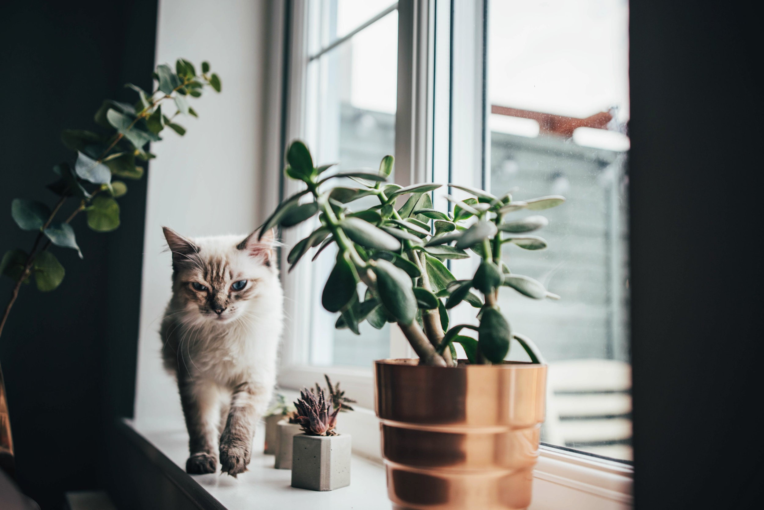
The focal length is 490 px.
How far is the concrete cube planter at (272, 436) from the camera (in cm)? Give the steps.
Edge pixels: (274, 414), (273, 454)
Actual span ≈ 8.2 cm
Span in the image = sqrt((274 - 273)^2 + (454 - 414)^2) = 40 px
Depth = focal length * actual span / span in the image = 490 * 8.2 / 40 = 100.4 cm
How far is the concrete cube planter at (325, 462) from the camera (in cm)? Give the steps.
Edge pixels: (292, 462), (350, 462)
Actual span ≈ 9.0 cm
Span in the image = 350 - 292 = 58 px
Depth = focal length * actual span / span in the image = 490 * 9.0 / 58 = 76.0 cm
